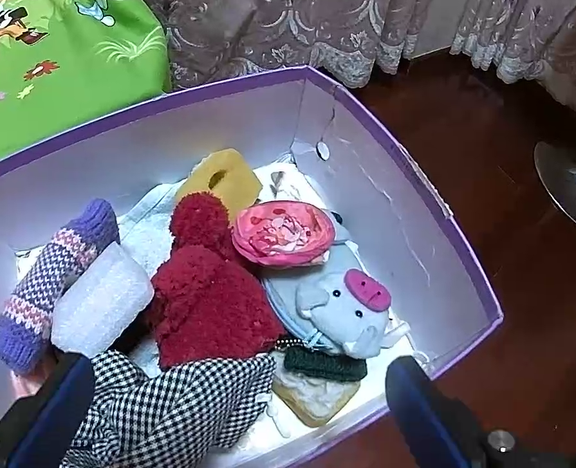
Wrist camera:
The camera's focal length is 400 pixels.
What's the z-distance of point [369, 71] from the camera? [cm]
111.3

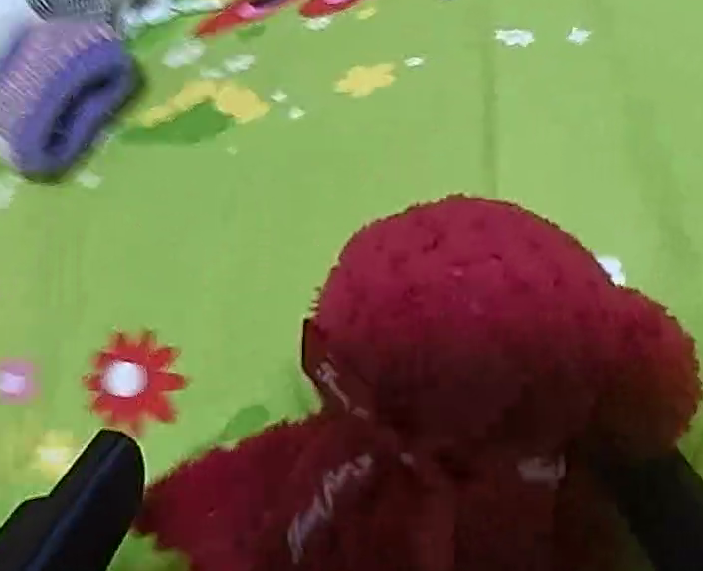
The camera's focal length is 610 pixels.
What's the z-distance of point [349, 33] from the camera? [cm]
22.2

